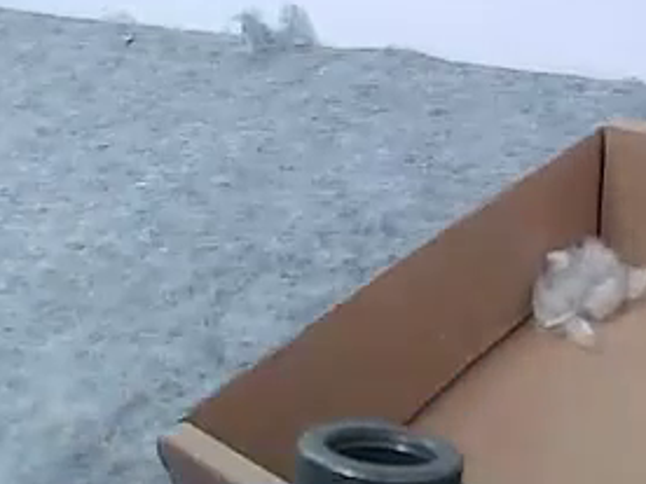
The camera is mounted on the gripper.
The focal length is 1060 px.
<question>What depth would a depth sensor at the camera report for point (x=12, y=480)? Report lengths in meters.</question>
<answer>Around 0.273 m</answer>
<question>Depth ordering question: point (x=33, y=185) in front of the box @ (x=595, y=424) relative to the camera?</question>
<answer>No</answer>
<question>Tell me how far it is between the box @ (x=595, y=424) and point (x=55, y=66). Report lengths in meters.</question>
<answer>Around 0.375 m</answer>
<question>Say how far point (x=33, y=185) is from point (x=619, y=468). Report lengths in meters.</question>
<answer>Around 0.268 m</answer>
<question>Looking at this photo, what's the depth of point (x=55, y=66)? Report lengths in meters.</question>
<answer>Around 0.546 m</answer>
